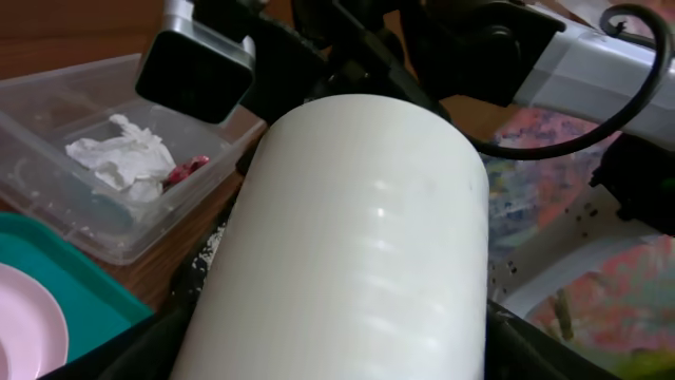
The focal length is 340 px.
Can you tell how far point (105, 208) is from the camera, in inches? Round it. Roughly 16 inches.
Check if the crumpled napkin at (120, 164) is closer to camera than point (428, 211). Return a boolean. false
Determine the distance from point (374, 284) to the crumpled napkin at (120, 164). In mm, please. Around 453 millimeters.
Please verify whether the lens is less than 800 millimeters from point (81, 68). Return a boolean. true
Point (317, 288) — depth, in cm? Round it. Roughly 7 centimeters.
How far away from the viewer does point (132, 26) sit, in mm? Around 696 millimeters.
